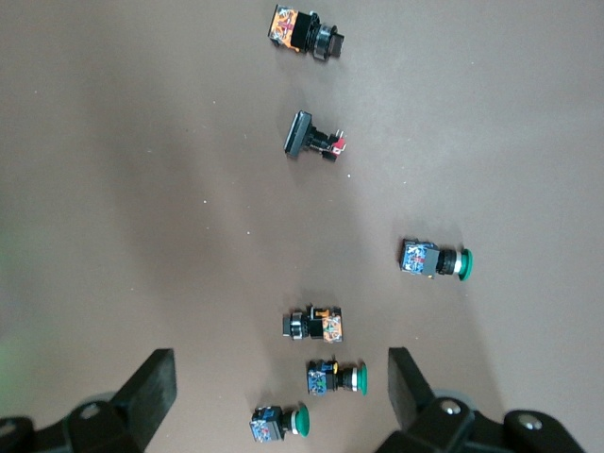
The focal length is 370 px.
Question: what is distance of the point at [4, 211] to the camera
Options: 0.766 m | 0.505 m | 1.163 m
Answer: 0.505 m

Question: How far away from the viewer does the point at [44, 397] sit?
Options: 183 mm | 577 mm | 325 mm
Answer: 577 mm

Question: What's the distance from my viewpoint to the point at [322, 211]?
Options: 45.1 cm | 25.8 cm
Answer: 45.1 cm

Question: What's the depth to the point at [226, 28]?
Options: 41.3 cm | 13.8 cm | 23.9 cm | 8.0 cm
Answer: 41.3 cm

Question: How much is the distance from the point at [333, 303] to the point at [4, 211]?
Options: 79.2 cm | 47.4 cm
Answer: 47.4 cm

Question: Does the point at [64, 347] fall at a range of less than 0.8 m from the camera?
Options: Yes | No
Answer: Yes

